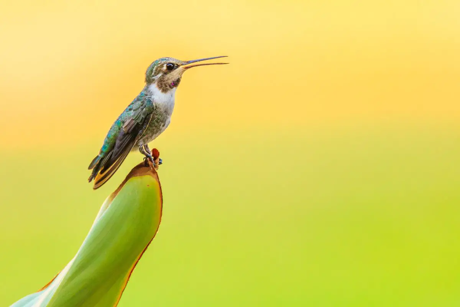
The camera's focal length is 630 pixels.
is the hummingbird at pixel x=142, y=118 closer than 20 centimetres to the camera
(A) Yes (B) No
(B) No
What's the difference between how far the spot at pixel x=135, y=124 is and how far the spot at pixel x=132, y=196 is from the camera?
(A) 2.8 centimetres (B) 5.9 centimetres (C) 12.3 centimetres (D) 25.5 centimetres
(B) 5.9 centimetres
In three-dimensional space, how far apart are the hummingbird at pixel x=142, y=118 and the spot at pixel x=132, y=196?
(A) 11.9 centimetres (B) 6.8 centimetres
(B) 6.8 centimetres
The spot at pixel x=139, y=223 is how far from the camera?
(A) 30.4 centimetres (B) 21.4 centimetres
(B) 21.4 centimetres
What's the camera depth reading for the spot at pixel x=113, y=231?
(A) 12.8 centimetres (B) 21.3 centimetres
(B) 21.3 centimetres
